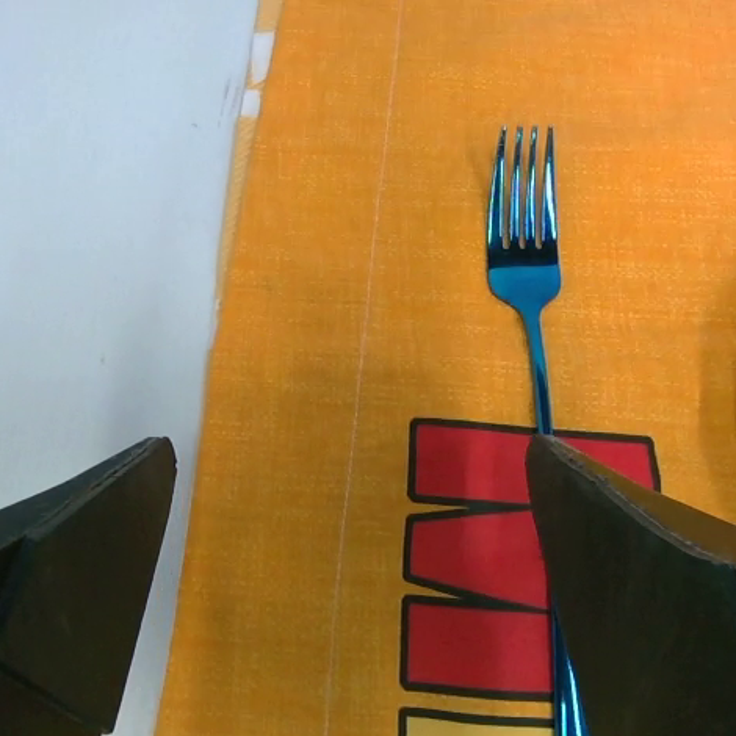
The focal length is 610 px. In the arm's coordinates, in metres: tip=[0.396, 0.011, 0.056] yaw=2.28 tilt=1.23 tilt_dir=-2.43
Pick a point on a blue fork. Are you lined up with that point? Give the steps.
Blue fork: pixel (525, 271)
Going straight down, the gripper lands at: (349, 482)
Gap right in the image ~ 0.058 m
Gap up in the image ~ 0.069 m
Image right, in the arm's axes = (cos(yaw), sin(yaw)) = (cos(2.28), sin(2.28)) = (-0.651, 0.759)
Image up, in the arm's axes = (-sin(yaw), cos(yaw)) = (-0.759, -0.651)
Move = gap right * image right + gap up * image up = 0.058 * (-0.651, 0.759) + 0.069 * (-0.759, -0.651) = (-0.090, -0.001) m
Target = tip + move = (0.396, 0.011) + (-0.090, -0.001) = (0.306, 0.010) m
Length of the move = sqrt((-0.090)**2 + (-0.001)**2) = 0.090 m
Lined up (within 0.02 m)? 0.090 >= 0.02, so no
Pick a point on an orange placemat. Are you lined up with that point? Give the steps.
Orange placemat: pixel (691, 108)
Going straight down, the gripper lands at: (349, 482)
Gap right in the image ~ 0.124 m
Gap up in the image ~ 0.134 m
Image right, in the arm's axes = (cos(yaw), sin(yaw)) = (cos(2.28), sin(2.28)) = (-0.651, 0.759)
Image up, in the arm's axes = (-sin(yaw), cos(yaw)) = (-0.759, -0.651)
Move = gap right * image right + gap up * image up = 0.124 * (-0.651, 0.759) + 0.134 * (-0.759, -0.651) = (-0.182, 0.007) m
Target = tip + move = (0.396, 0.011) + (-0.182, 0.007) = (0.214, 0.018) m
Length of the move = sqrt((-0.182)**2 + 0.007**2) = 0.182 m
Lined up (within 0.02 m)? 0.182 >= 0.02, so no
